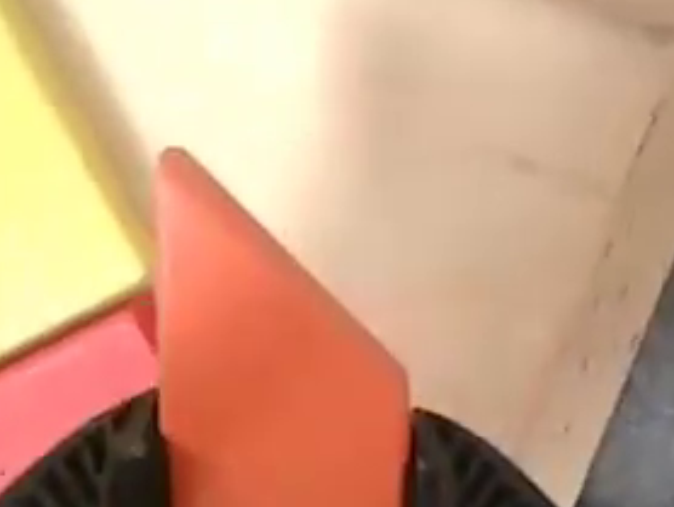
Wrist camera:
How far away does point 512,302 sit from the point where this was shot?
A) 504 millimeters B) 79 millimeters C) 147 millimeters D) 272 millimeters

C)

Distance of point 149,229 from the lens?
A) 148 millimeters B) 85 millimeters

A)

For this image, determine the depth of point 585,331.
A) 33 millimeters B) 141 millimeters C) 16 millimeters D) 68 millimeters

B)

How far does point 575,428 lie from the point of view of this shot?
A) 144 millimeters B) 246 millimeters

A)

